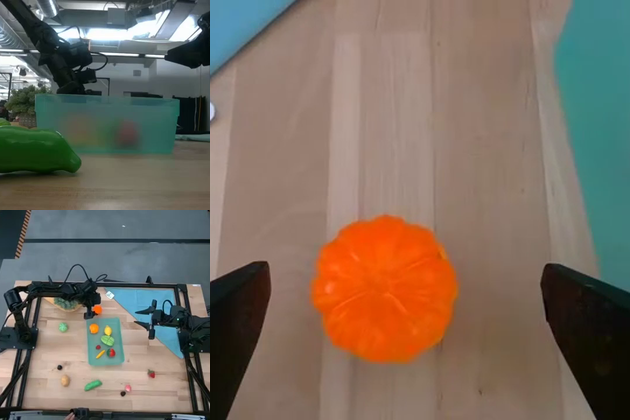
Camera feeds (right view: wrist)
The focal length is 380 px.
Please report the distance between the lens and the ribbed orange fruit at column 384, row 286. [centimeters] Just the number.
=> 11.7
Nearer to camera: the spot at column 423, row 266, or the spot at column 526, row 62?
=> spot at column 423, row 266
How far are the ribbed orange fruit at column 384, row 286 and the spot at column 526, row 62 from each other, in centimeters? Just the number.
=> 12.8
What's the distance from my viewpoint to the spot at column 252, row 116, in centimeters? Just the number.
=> 16.7
